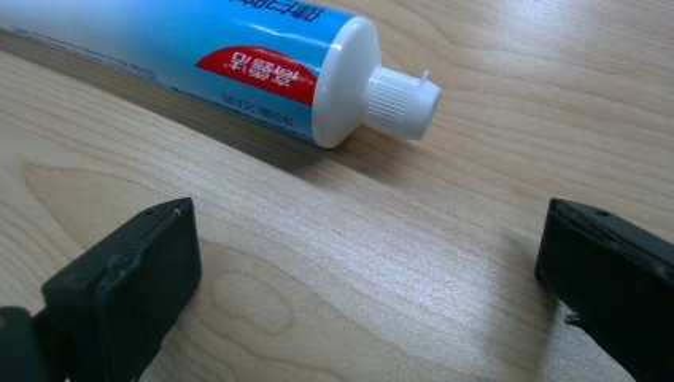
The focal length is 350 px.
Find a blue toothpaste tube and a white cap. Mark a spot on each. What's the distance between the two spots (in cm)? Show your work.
Blue toothpaste tube: pixel (231, 59), depth ≈ 9.4 cm
White cap: pixel (401, 99), depth ≈ 9.1 cm
Offset across the image ≈ 4.7 cm
Depth offset = 9.4 - 9.1 = 0.3 cm
Distance = √(offset across the image² + depth offset²) = √(4.7² + 0.3²) = 4.7 cm
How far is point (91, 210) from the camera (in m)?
0.107
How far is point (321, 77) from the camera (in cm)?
8.6
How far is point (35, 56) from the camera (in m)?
0.136
